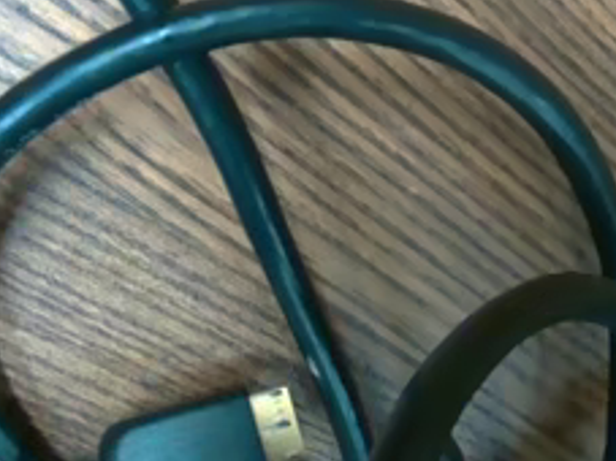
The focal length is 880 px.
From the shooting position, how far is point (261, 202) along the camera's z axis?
0.12m

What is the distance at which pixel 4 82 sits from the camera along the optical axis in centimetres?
11.6

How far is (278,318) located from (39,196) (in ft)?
0.12

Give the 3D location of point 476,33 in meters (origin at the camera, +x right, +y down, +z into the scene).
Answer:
(0.022, -0.026, 0.115)

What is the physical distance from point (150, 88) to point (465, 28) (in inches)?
1.65

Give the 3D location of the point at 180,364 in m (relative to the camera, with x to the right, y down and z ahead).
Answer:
(-0.018, 0.020, 0.130)

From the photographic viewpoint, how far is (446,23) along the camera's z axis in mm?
114

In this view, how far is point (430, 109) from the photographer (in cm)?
12.6

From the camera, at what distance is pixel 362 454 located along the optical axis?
0.14 m

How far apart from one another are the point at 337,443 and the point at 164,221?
4.4 cm

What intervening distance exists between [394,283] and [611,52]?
47 mm

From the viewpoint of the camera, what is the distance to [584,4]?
126mm

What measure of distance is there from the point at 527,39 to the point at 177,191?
54 mm

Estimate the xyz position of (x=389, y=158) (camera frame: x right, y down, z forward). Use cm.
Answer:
(1.2, -1.0, 12.7)

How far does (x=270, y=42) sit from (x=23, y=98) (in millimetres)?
32

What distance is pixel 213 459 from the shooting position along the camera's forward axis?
0.408ft

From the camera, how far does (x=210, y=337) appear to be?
13.0 cm

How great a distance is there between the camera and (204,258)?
127 mm
